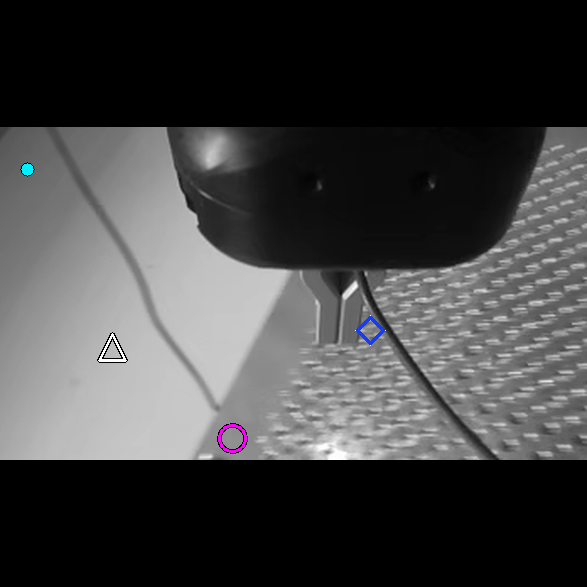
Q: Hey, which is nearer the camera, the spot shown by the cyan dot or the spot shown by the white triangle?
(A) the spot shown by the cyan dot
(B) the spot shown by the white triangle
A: (B) the spot shown by the white triangle
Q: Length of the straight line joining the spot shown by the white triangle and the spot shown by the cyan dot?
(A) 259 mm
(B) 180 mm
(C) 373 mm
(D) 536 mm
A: (C) 373 mm
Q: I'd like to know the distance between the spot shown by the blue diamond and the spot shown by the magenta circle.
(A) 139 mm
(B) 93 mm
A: (A) 139 mm
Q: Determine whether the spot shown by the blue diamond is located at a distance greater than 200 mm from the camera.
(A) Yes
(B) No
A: (A) Yes
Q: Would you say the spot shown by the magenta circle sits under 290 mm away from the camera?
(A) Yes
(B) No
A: (B) No
